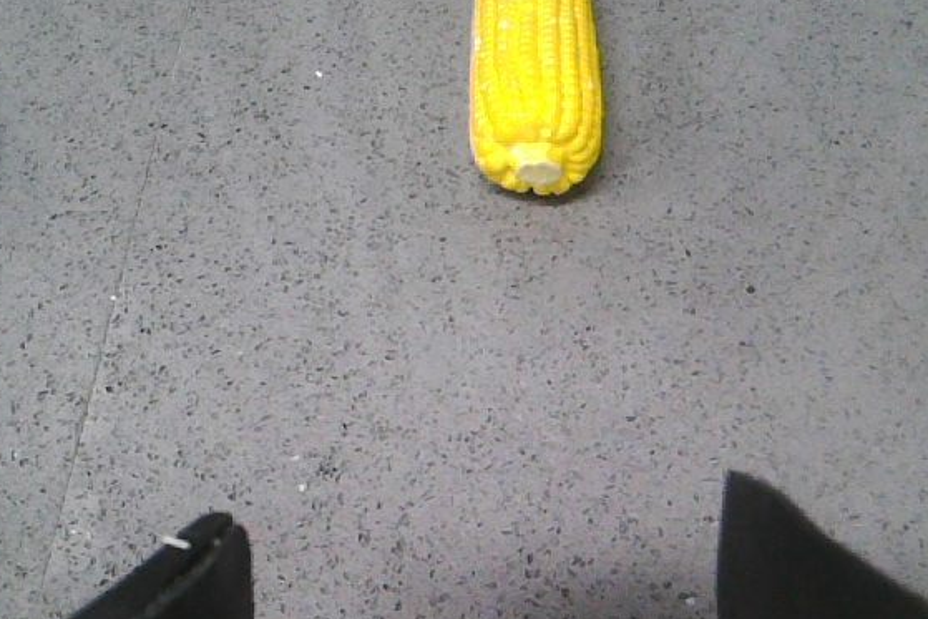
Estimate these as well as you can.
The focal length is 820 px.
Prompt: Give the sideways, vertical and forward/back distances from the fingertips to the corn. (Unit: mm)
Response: right 18 mm, then up 59 mm, then forward 221 mm

